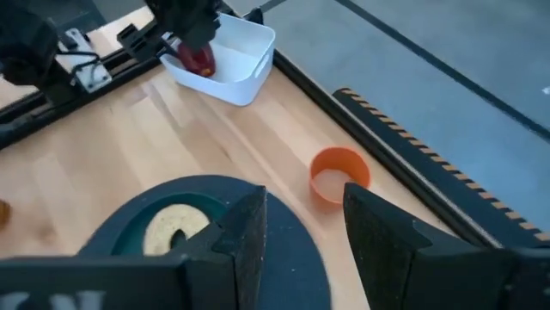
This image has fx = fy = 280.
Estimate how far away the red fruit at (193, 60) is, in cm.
49.4
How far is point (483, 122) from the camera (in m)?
1.424
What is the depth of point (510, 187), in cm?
127.2
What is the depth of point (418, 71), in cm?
159.3
